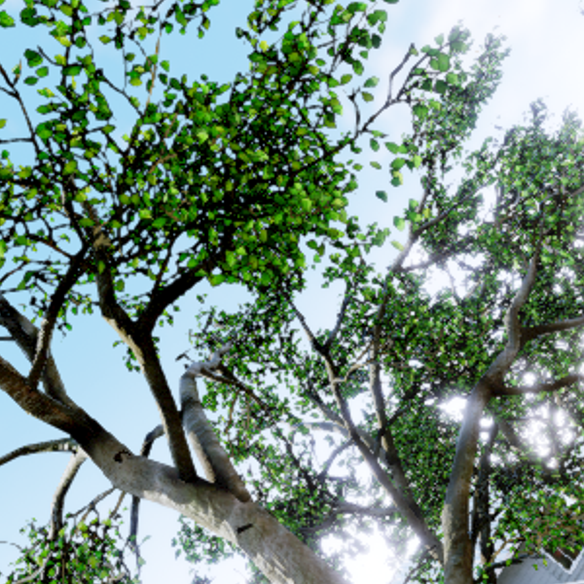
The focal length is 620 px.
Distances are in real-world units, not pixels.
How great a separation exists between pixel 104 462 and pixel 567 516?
9667 millimetres

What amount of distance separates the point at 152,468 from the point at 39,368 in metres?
1.68

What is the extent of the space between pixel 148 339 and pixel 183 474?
4.15ft

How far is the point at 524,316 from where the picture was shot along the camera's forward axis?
19.7 metres

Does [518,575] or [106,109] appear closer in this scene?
[106,109]

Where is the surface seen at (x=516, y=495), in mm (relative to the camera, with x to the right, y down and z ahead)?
(4686, 4143, 14311)

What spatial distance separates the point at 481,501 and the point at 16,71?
14.9 meters

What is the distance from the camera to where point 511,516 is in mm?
12633

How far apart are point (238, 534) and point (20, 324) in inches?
155

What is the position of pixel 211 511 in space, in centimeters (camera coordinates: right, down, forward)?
(-74, 186, 579)

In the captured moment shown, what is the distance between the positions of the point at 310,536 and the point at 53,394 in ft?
34.8

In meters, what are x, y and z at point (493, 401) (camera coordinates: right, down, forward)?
(4.97, 2.58, 16.54)

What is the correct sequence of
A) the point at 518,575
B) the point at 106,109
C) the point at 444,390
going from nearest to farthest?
the point at 106,109
the point at 444,390
the point at 518,575

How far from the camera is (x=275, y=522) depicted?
5.66 meters

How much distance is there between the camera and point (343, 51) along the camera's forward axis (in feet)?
17.1

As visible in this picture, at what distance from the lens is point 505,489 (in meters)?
15.7

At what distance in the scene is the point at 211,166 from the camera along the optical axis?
585cm

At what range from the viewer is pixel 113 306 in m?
5.89

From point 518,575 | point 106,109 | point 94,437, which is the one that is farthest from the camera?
point 518,575

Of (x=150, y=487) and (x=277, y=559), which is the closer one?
(x=277, y=559)

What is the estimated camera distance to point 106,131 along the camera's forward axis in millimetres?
5466

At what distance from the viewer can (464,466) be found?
6308 mm
